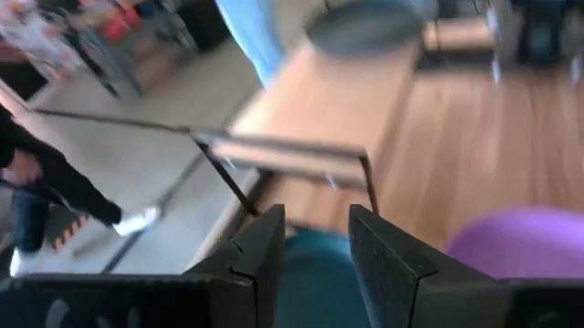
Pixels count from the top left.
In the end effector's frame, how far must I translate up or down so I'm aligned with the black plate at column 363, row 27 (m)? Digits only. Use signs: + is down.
-0.099
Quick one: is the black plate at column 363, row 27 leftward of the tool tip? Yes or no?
No.
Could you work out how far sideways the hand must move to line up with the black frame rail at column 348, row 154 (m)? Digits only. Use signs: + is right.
+0.034
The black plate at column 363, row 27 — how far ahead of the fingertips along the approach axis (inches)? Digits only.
14.6
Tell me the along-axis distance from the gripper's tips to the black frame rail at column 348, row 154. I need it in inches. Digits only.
5.4
